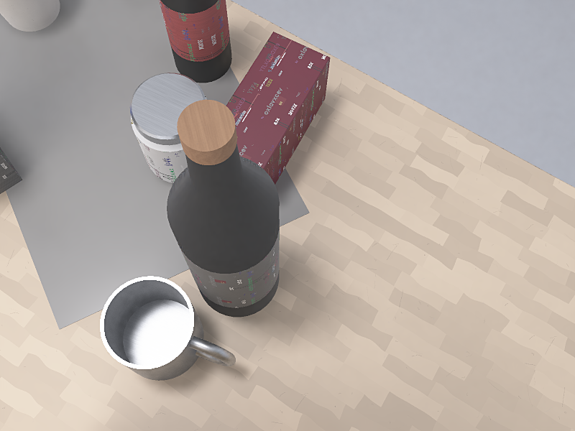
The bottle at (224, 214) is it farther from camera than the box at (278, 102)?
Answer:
Nope.
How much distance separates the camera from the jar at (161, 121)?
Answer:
0.577 m.
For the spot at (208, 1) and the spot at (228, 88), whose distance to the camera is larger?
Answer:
The spot at (228, 88).
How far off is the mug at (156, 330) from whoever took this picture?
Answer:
0.611 m.
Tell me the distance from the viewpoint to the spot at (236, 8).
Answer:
0.736 m.
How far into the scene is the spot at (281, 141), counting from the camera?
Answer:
0.600 m.
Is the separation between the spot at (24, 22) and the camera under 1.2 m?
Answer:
Yep.
